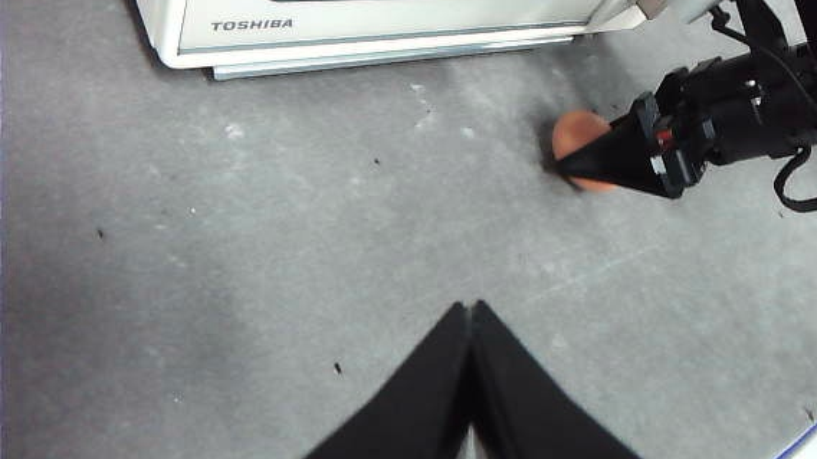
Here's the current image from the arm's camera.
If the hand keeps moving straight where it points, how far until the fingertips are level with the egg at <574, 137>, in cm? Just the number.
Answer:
31.1
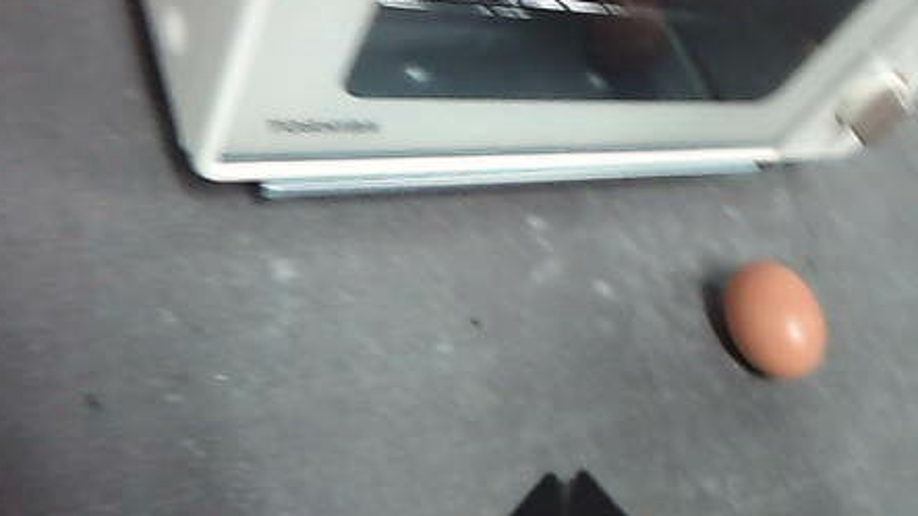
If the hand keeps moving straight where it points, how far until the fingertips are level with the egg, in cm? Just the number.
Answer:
30.1
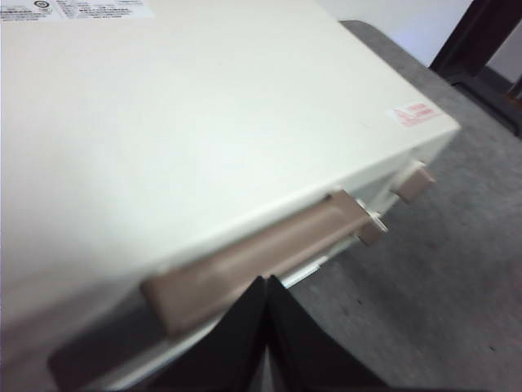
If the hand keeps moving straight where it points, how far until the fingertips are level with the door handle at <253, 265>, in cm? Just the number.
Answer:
5.1
